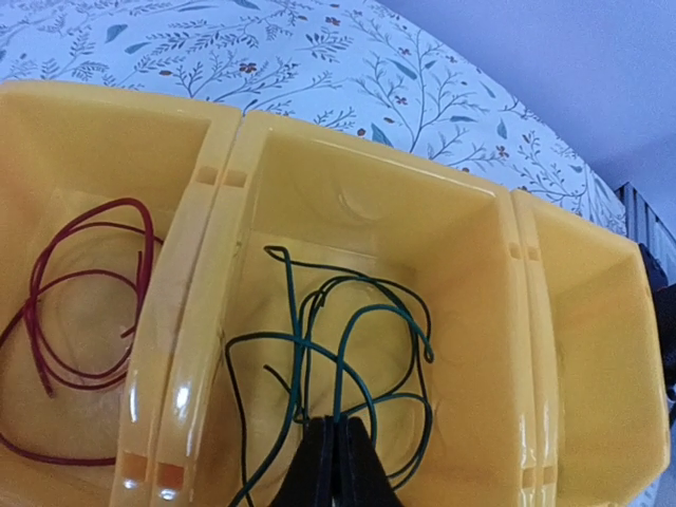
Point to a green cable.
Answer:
(300, 340)

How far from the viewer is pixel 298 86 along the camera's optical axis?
25.4 cm

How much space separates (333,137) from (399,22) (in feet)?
1.05

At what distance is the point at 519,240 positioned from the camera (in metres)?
0.14

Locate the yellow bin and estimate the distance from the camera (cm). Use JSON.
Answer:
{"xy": [370, 201], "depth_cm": 15.5}

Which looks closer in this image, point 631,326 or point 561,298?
point 631,326

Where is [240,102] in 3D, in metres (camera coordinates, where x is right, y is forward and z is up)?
(-0.065, 0.231, 0.101)

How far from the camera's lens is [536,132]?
1.087ft

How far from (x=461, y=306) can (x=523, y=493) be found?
0.285 feet

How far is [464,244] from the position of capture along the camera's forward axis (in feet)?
0.53

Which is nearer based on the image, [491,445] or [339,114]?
[491,445]

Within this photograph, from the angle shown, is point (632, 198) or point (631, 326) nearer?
point (631, 326)

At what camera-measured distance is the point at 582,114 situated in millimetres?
348

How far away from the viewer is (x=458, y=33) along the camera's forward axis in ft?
1.20

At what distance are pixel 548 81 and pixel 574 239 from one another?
29.2 cm

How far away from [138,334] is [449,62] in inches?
15.06

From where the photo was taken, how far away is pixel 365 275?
0.634 feet

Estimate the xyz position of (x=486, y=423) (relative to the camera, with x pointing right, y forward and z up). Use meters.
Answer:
(0.057, 0.116, -0.065)

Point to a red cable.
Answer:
(107, 208)

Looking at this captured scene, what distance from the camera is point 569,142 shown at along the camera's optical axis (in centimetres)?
38.1
